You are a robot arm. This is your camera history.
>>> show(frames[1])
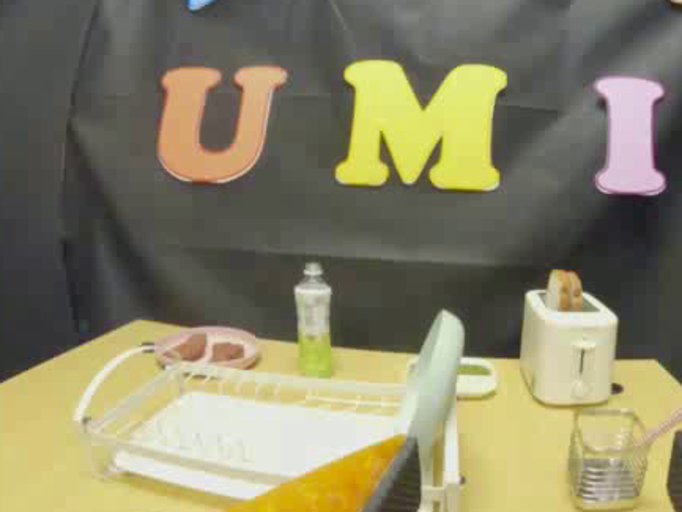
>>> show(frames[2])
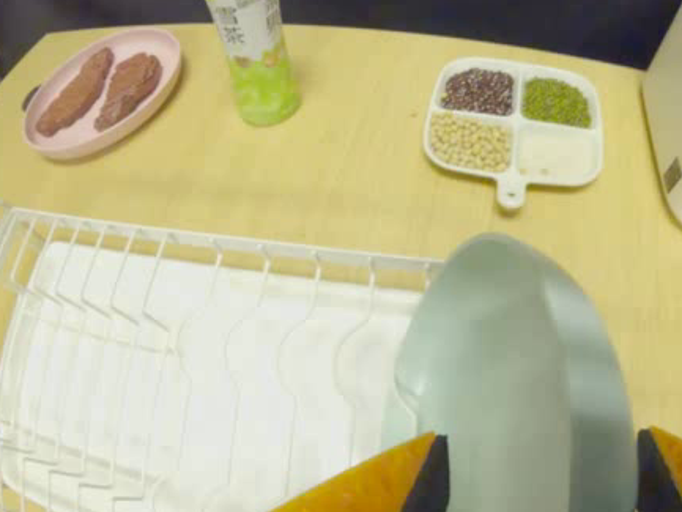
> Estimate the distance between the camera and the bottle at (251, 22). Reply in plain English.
Its depth is about 365 millimeters.
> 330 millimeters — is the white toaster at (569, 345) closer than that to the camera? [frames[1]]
No.
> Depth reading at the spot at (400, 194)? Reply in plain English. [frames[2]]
Roughly 422 millimeters from the viewpoint.
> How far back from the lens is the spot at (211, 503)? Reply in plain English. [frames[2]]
Around 302 millimeters.
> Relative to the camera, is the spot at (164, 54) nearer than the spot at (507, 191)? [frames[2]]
No.
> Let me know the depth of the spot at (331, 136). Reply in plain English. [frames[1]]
That's 1052 millimeters.
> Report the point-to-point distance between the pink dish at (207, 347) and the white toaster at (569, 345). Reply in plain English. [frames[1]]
My estimate is 637 millimeters.
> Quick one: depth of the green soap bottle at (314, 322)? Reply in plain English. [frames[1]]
839 millimeters from the camera.
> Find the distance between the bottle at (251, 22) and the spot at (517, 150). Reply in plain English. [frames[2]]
Around 264 millimeters.
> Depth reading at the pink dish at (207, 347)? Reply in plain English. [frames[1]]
Around 919 millimeters.
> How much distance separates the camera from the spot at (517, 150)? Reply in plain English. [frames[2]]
415 millimeters from the camera.
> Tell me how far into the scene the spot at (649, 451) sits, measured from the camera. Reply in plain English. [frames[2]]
I'd say 113 millimeters.
